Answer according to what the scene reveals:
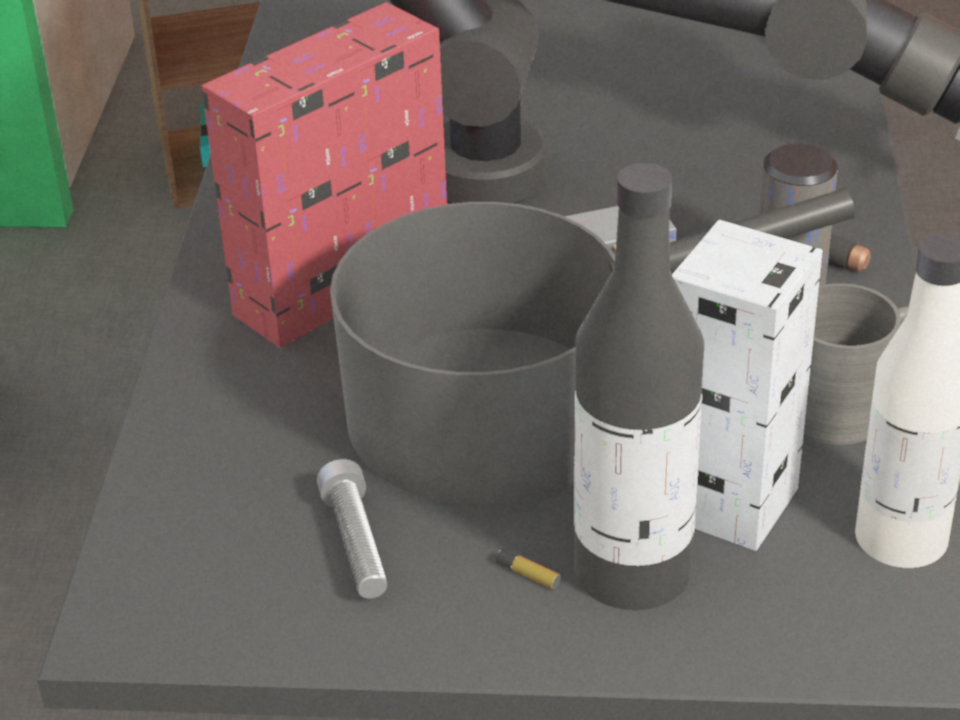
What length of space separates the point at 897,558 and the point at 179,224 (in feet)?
6.208

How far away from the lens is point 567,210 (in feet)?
5.128

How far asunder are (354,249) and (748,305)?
0.320 metres

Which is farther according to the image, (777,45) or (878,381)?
(777,45)

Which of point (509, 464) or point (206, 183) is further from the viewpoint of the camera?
point (206, 183)

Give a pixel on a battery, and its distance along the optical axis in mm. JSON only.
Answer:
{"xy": [528, 568], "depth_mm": 1224}

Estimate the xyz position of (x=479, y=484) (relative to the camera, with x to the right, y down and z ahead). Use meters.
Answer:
(0.000, 0.084, 1.274)

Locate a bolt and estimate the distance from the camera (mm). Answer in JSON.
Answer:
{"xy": [353, 524], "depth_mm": 1239}

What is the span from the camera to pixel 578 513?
3.899ft

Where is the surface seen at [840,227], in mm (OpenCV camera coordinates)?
(291, -107, 1533)

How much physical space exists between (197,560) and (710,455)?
1.126 ft

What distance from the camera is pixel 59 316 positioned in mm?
2757

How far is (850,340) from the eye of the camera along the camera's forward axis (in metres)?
1.355

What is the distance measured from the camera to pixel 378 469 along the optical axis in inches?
51.48

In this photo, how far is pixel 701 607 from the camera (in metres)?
1.205

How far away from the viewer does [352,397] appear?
1.294 meters

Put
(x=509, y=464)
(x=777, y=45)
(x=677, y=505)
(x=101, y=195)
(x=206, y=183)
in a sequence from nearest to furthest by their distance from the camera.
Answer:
(x=677, y=505) → (x=509, y=464) → (x=777, y=45) → (x=206, y=183) → (x=101, y=195)

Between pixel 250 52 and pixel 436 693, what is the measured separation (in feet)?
2.690

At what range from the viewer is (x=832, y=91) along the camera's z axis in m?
1.700
